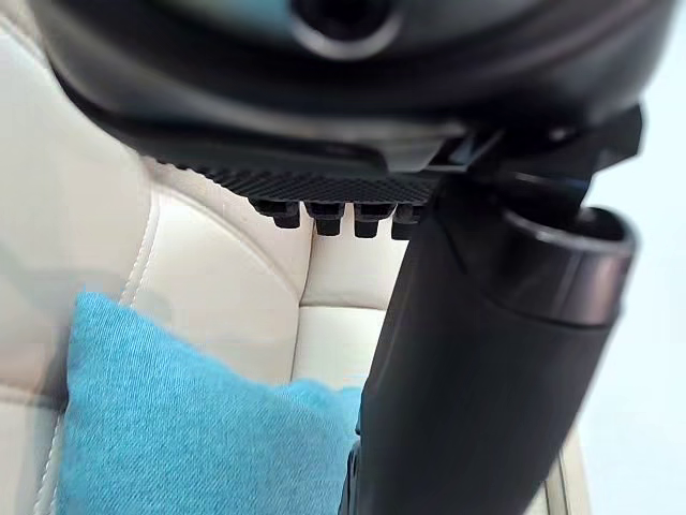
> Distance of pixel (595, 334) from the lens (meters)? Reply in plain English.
Pixel (595, 334) lies at roughly 0.052 m from the camera.
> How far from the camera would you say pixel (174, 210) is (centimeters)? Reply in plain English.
Pixel (174, 210) is at a depth of 29.1 cm.
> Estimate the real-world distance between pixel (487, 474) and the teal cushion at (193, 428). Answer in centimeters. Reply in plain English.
The Euclidean distance from pixel (487, 474) to the teal cushion at (193, 428) measures 19.5 cm.
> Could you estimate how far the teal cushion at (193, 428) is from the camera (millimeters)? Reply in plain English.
The depth of the teal cushion at (193, 428) is 198 mm.
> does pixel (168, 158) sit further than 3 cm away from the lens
Yes
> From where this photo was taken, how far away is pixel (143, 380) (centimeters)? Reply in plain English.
In this image, the depth of pixel (143, 380) is roughly 19.8 cm.
